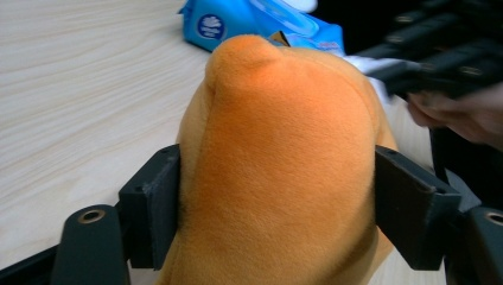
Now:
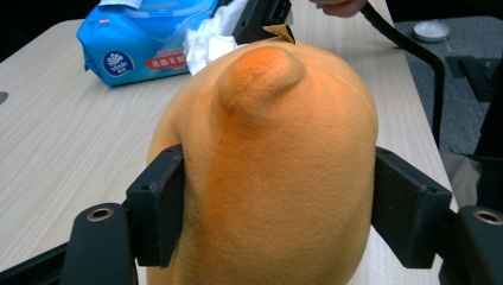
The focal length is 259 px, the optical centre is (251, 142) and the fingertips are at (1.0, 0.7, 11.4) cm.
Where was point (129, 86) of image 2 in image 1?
[203, 50]
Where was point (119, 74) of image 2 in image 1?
[204, 35]
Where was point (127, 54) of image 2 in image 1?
[226, 25]
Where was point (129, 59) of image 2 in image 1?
[223, 31]
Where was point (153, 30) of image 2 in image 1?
[261, 23]
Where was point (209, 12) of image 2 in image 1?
[311, 41]
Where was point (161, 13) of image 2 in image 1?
[274, 15]
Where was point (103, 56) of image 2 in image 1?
[204, 13]
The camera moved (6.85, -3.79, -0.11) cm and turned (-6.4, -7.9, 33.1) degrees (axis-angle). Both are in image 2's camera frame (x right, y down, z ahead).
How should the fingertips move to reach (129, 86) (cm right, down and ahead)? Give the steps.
Same point in image 1: (203, 50)
Lens distortion: small
With the camera's turn undone = (203, 50) rotated by (6.4, 7.9, -33.1) degrees = (185, 53)
Shift in x = 185 - 129 = 56 px
Pixels from centre = 185 - 251 = -66 px
Depth = (focal length * move right - pixels from centre * move ahead) / shift = (259 * 6.85 - (-66) * (-0.11)) / 56 = (1774.15 - 7.26) / 56 = 1766.89 / 56 = 31.6 cm
Right of the camera ~ -15.0 cm
Down from the camera ~ -6.9 cm
From the fingertips = (right, down, depth) - fingertips = (-15.0, -6.9, 31.6) - (1.0, 0.7, 11.4) = (-16.0, -7.6, 20.2) cm
Between the fingers? no
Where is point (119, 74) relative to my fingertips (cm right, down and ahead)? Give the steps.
Same point in image 1: (204, 35)
Lens distortion: small
With the camera's turn undone = (204, 35) rotated by (6.4, 7.9, -33.1) degrees = (178, 40)
Shift in x = 178 - 119 = 59 px
Pixels from centre = 178 - 251 = -73 px
Depth = (focal length * move right - pixels from centre * move ahead) / shift = (259 * 6.85 - (-73) * (-0.11)) / 59 = (1774.15 - 8.03) / 59 = 1766.12 / 59 = 29.9 cm
Right of the camera ~ -15.5 cm
Down from the camera ~ -8.0 cm
From the fingertips = (right, down, depth) - fingertips = (-15.5, -8.0, 29.9) - (1.0, 0.7, 11.4) = (-16.5, -8.7, 18.5) cm
Between the fingers? no
